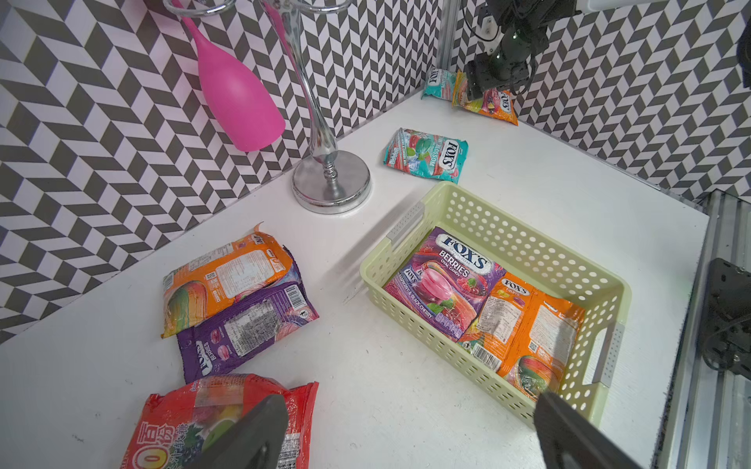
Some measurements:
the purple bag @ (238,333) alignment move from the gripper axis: 0.205 metres to the left, then 0.157 metres down
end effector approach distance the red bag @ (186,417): 0.102 metres
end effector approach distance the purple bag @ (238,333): 0.196 metres
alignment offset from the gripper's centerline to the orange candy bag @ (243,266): 0.211 metres to the left, then 0.096 metres down
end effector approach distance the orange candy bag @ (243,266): 0.253 metres
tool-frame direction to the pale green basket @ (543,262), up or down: down
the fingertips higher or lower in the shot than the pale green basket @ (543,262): lower
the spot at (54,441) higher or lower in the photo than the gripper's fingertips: lower
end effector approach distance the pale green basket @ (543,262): 0.275 metres
